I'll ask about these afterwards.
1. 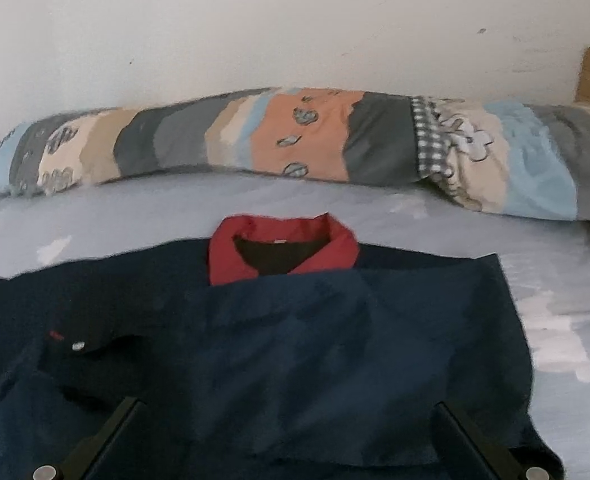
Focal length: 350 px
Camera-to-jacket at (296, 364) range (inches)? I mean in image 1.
10.7 inches

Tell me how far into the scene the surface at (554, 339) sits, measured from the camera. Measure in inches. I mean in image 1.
11.4 inches

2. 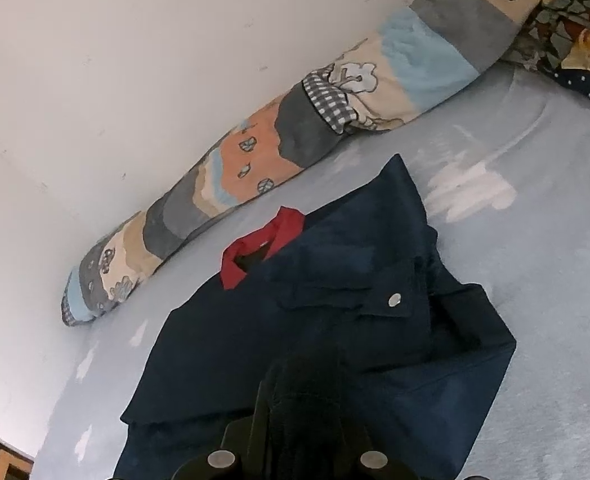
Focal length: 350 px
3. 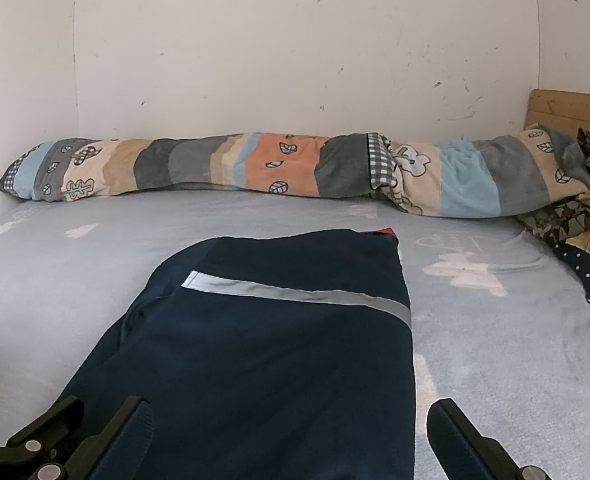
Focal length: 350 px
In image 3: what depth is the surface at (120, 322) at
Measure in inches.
11.8 inches

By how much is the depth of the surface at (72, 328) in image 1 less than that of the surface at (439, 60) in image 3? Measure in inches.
31.7 inches

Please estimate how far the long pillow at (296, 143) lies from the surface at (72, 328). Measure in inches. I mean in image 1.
17.6 inches

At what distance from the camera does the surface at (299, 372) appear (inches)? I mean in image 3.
8.9 inches

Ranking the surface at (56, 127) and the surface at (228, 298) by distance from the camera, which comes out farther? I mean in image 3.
The surface at (56, 127)

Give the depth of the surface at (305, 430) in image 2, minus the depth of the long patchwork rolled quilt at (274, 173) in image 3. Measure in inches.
-27.8 inches

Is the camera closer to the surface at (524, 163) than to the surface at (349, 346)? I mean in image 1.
No

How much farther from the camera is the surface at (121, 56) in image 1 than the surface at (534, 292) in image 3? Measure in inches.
23.8 inches

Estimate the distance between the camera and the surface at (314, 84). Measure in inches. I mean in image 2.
25.7 inches

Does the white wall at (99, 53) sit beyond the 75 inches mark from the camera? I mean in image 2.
No

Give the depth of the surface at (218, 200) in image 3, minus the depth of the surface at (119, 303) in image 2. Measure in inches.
-10.2 inches

